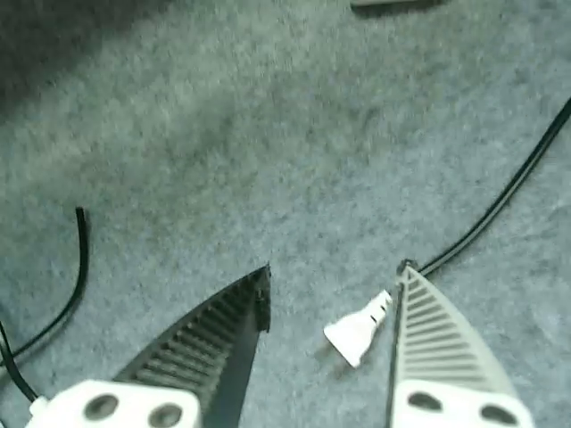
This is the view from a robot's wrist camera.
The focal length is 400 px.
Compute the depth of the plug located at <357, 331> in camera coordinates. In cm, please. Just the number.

20.7

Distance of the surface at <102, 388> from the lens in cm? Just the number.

7.7

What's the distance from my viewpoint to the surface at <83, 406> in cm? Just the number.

7.3

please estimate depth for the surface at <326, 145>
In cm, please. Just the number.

21.6

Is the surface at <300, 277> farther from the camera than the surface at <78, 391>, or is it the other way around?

surface at <300, 277>

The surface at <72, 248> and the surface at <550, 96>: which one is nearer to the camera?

surface at <550, 96>

